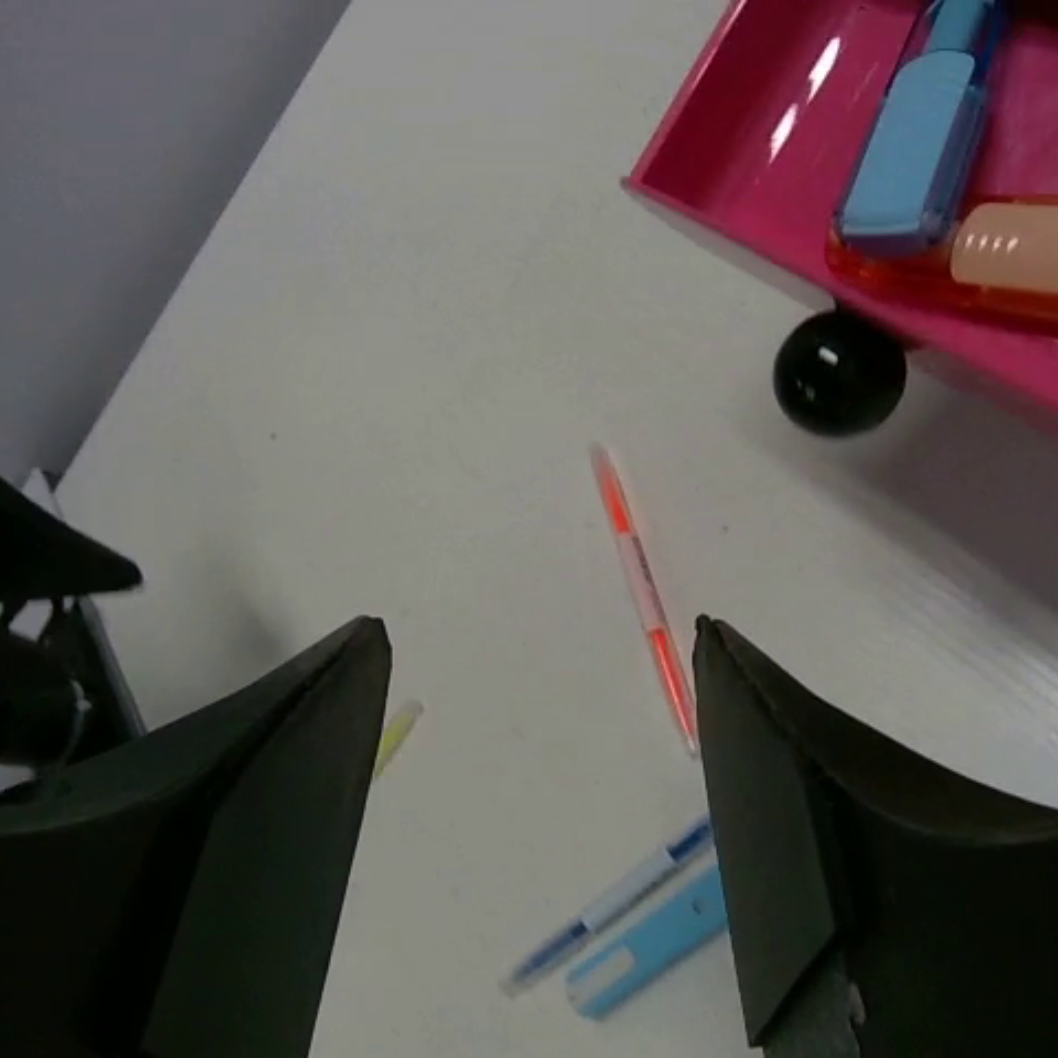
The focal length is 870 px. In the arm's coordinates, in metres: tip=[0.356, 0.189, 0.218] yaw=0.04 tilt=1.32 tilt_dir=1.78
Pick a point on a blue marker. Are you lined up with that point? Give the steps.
Blue marker: at (662, 865)
Where the gripper would land, going straight down: (872, 768)
Offset right in the image ≈ -0.085 m
Offset up in the image ≈ -0.033 m
Image right, in the arm's axes = (cos(yaw), sin(yaw)) = (cos(0.04), sin(0.04)) = (0.999, 0.040)
Image up, in the arm's axes = (-sin(yaw), cos(yaw)) = (-0.040, 0.999)
Move = offset right × image right + offset up × image up = -0.085 × (0.999, 0.040) + (-0.033) × (-0.040, 0.999) = (-0.084, -0.036) m
New position = tip + move = (0.356, 0.189) + (-0.084, -0.036) = (0.272, 0.153) m
Length of the move = √((-0.084)² + (-0.036)²) = 0.091 m
Lined up (within 0.02 m)? 0.091 ≥ 0.02, so no
